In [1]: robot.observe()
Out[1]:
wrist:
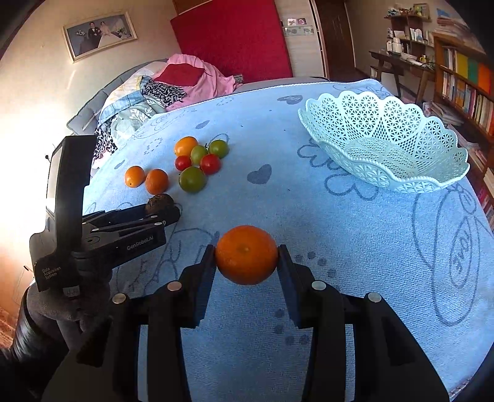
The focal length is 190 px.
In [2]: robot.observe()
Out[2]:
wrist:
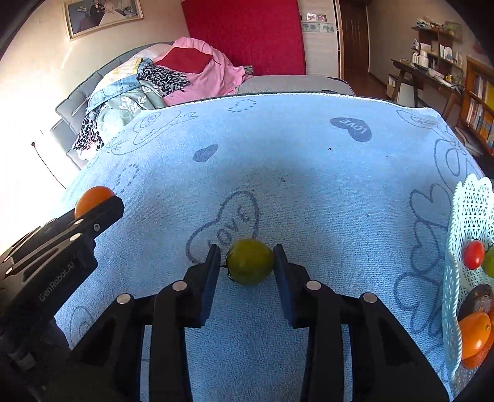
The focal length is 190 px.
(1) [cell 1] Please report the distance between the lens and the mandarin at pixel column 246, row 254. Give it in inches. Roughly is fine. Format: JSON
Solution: {"estimate_in": 4}
